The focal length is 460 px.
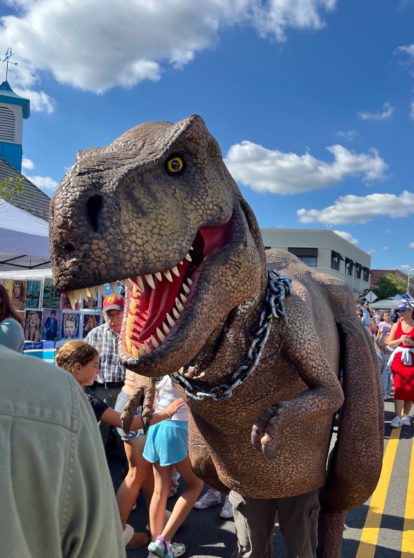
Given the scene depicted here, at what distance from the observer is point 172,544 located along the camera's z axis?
321 cm

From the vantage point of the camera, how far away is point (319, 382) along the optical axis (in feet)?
5.38

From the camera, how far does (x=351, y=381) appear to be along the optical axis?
6.75 feet

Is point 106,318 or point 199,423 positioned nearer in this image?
point 199,423

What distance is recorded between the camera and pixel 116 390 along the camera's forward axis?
4.27 meters

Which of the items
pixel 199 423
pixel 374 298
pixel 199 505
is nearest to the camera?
pixel 199 423

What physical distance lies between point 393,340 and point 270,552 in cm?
531

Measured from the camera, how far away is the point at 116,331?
4.26 m

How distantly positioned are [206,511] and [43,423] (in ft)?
12.4

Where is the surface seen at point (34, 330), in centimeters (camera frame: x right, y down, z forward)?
(-217, 65, 583)

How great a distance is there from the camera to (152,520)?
10.2 ft

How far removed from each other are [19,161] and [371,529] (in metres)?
20.0

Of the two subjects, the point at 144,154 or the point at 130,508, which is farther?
the point at 130,508

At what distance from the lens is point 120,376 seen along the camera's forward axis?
4.27m

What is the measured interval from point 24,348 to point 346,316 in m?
4.36

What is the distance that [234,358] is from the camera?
1.57 m

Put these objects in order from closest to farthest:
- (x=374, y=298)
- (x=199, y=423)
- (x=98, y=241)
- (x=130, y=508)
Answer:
(x=98, y=241), (x=199, y=423), (x=130, y=508), (x=374, y=298)

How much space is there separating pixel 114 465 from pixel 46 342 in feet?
5.80

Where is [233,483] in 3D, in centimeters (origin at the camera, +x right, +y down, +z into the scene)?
(11, 85, 189)

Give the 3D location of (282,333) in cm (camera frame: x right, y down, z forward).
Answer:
(27, 20, 167)

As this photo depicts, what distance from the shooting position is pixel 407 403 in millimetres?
6847

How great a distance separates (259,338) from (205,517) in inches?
111

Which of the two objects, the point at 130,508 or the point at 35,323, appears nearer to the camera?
the point at 130,508
